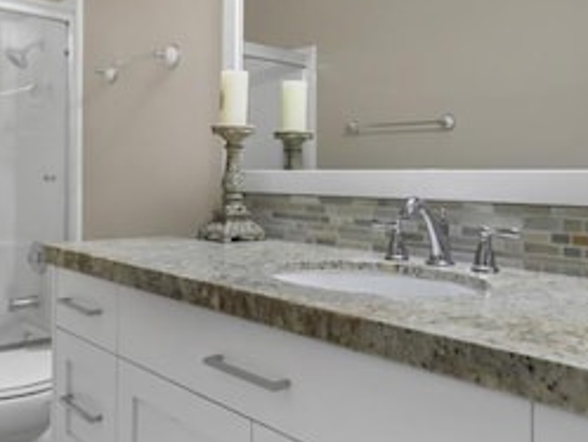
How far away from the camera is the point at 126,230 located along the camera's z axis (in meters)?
2.33

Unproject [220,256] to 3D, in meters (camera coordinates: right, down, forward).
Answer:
(-0.16, 0.07, 1.38)

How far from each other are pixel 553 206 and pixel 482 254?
152 millimetres

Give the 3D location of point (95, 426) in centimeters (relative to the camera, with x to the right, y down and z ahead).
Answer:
(-40, 41, 132)

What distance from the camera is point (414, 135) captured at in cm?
143

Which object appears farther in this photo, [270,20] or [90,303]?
[270,20]

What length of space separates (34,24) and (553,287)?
2363mm

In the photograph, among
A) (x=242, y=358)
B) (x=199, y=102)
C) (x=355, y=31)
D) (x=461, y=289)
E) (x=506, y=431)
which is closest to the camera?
(x=506, y=431)

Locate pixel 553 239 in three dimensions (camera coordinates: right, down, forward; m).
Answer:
(0.47, 0.03, 1.21)

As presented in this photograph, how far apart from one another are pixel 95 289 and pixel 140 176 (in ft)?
3.23

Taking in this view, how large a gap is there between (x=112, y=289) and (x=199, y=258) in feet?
0.59

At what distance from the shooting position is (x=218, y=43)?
188 cm

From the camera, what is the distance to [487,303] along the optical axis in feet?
2.93

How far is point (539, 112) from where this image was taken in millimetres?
1235

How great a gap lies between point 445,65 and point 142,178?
4.00ft

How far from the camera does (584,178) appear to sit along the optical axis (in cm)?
116

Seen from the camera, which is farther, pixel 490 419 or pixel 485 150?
pixel 485 150

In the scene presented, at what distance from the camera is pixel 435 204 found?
1.38 m

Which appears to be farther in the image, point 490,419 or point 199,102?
point 199,102

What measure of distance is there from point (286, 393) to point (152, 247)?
74cm

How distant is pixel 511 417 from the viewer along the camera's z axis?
651 millimetres

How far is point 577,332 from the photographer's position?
725 millimetres

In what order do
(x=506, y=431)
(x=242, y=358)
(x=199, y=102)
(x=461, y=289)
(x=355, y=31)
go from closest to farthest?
(x=506, y=431) → (x=242, y=358) → (x=461, y=289) → (x=355, y=31) → (x=199, y=102)
